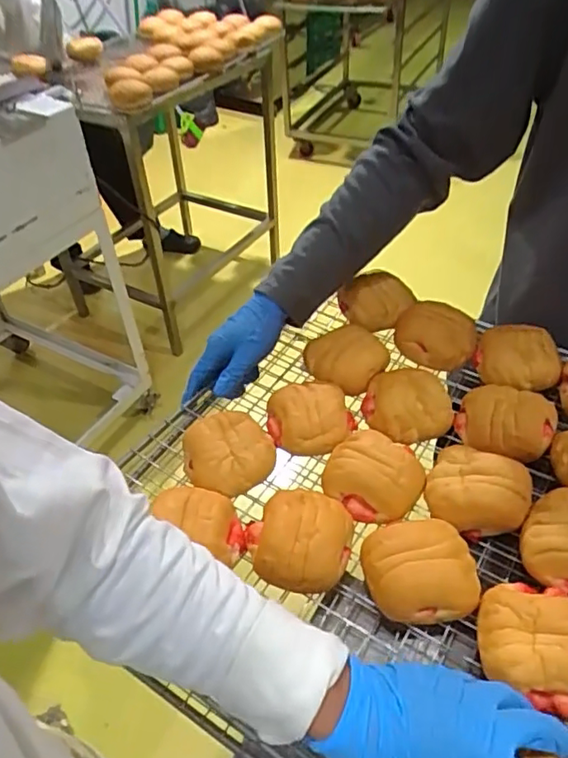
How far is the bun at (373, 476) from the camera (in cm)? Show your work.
Endpoints: (338, 445), (411, 510)
True size ≈ 9.4 cm
Size in pixels = √((411 - 338)² + (510 - 445)²) = 98 px
Focal length ≈ 580 px
Distance from the camera = focal length × true size / size in pixels = 580 × 9.4 / 98 = 55.6 cm
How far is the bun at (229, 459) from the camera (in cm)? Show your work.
Endpoints: (183, 454), (276, 454)
True size ≈ 9.3 cm
Size in pixels = 276 - 183 = 93 px
Distance from the camera = focal length × true size / size in pixels = 580 × 9.3 / 93 = 58.0 cm
